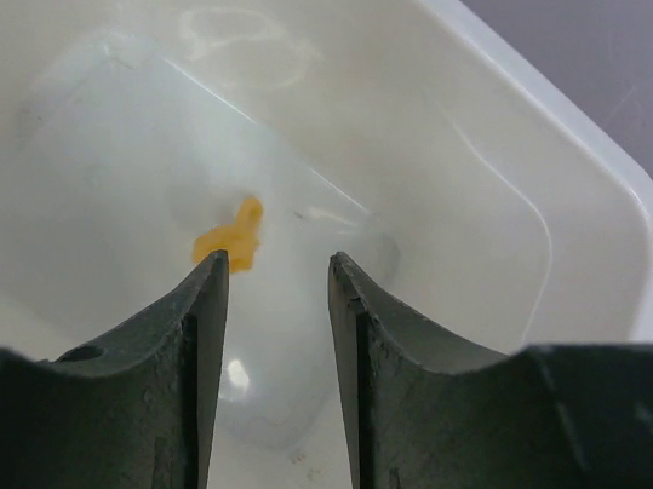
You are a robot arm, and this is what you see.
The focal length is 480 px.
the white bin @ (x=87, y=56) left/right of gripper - Left.
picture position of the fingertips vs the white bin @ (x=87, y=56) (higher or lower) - Lower.
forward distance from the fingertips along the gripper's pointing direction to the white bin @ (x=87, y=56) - 19.0cm.
